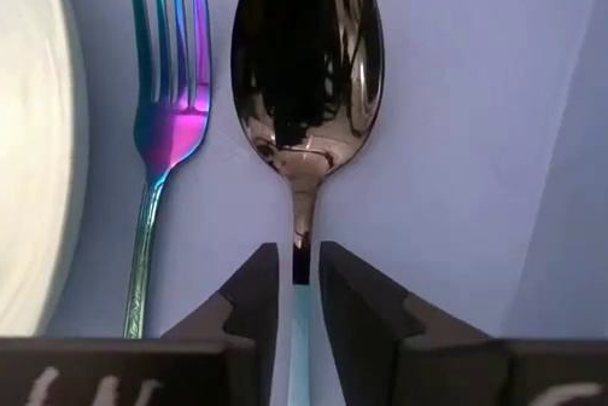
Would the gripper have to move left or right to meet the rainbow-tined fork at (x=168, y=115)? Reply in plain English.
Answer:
To center on the rainbow-tined fork at (x=168, y=115), the arm must translate left.
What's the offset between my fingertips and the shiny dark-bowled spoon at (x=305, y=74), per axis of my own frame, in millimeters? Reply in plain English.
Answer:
In the end effector's own frame, reaching the shiny dark-bowled spoon at (x=305, y=74) takes a move of 2 mm to the right, 48 mm up and 10 mm forward.
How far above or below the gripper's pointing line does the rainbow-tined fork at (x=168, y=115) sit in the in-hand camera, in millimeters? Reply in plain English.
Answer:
In the gripper's own frame, the rainbow-tined fork at (x=168, y=115)'s up/down displacement from the approach line is 35 mm up.
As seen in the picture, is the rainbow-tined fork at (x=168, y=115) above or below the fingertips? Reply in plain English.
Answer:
In the picture, the rainbow-tined fork at (x=168, y=115) is above the fingertips.
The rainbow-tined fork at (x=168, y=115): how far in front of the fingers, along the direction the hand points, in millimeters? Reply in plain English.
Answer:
For the fingertips to be even with the rainbow-tined fork at (x=168, y=115), the arm must advance 26 mm.
